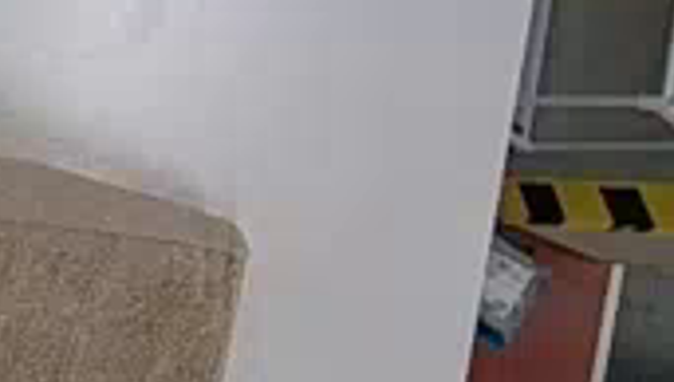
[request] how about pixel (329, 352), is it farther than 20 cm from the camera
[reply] Yes
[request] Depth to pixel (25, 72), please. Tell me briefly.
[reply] Somewhere near 23.0 cm.
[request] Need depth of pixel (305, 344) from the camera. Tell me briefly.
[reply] Maybe 33.6 cm.
